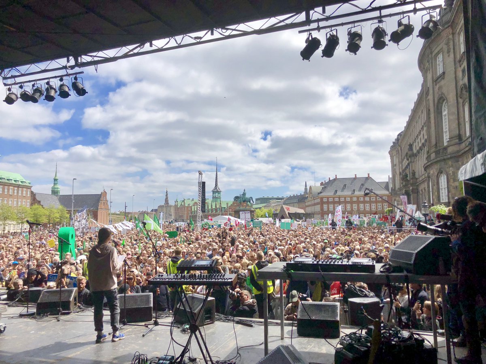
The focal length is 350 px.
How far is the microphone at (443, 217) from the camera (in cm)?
398.2
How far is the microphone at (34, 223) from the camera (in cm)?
640.8
